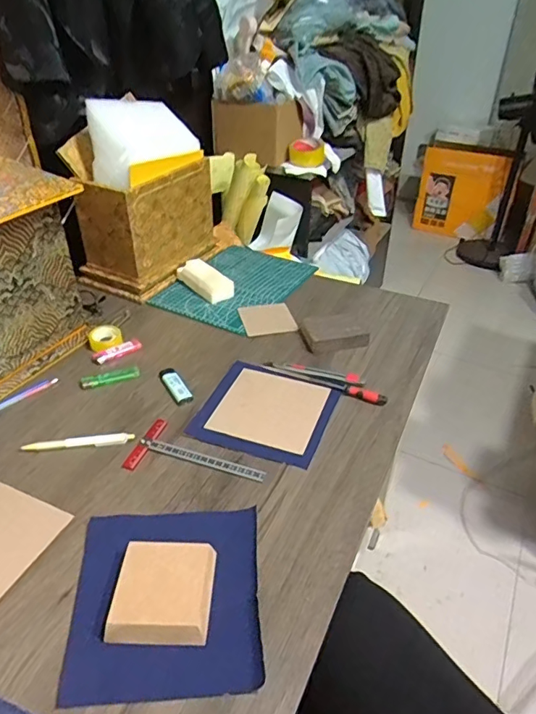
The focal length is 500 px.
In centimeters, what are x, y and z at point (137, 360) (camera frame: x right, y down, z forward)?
(-20.4, 0.5, 78.9)

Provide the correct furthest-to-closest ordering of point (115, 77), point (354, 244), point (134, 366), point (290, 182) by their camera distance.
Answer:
point (354, 244), point (290, 182), point (115, 77), point (134, 366)

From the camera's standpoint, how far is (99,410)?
2.293 ft

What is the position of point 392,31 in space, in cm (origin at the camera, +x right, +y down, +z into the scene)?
(39.8, -103.6, 160.1)

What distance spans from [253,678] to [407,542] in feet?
3.307

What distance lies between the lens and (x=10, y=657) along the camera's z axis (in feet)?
1.457

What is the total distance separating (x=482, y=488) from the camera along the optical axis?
5.021 feet

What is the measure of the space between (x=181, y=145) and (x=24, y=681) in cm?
90.5

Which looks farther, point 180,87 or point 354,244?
point 354,244

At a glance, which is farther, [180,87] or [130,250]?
[180,87]

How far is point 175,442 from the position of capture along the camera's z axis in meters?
0.657

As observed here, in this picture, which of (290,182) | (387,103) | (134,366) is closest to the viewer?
(134,366)

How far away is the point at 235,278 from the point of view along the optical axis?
101.7 centimetres

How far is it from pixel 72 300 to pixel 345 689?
65.8 centimetres

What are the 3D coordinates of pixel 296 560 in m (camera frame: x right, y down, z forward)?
(0.029, 0.209, 0.517)

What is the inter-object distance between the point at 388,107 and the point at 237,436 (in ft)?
4.385

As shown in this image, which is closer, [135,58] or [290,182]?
[135,58]

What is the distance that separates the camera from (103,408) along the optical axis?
2.317ft

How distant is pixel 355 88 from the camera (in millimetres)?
1396

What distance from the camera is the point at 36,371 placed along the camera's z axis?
2.515 feet

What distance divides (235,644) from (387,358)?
483mm

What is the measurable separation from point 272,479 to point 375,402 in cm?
20.1

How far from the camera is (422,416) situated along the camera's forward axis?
5.728ft
